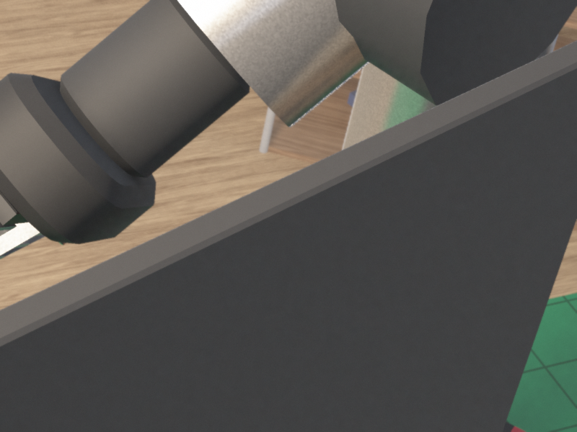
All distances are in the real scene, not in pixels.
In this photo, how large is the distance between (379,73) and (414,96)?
0.021 meters

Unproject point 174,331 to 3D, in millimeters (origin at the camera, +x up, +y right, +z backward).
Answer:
(-24, -24, -402)

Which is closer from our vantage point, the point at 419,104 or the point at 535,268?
the point at 535,268

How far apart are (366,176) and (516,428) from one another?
64.7 cm

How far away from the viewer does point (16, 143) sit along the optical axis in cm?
53.4

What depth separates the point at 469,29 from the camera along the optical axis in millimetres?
545

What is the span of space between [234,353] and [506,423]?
644 millimetres

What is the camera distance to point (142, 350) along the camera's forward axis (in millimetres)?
397

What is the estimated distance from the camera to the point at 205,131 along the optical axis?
250.4cm

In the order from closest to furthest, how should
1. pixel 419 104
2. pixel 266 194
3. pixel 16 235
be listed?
1. pixel 266 194
2. pixel 16 235
3. pixel 419 104

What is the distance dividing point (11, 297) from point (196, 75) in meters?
1.662

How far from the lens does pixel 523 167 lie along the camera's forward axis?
0.479 metres

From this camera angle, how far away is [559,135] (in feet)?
1.588

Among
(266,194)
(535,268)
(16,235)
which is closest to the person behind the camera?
(266,194)

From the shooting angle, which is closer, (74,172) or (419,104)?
(74,172)

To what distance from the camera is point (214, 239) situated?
394 millimetres

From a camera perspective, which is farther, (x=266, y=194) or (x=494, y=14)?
(x=494, y=14)

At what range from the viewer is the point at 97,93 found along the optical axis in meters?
0.564

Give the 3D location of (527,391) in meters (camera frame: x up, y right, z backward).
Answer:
(-0.104, 0.141, -1.131)

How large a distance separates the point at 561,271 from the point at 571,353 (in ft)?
4.119

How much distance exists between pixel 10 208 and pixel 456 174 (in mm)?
144

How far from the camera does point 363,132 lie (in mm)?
797

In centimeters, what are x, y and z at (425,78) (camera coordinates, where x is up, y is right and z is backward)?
(3.9, 3.9, -54.0)
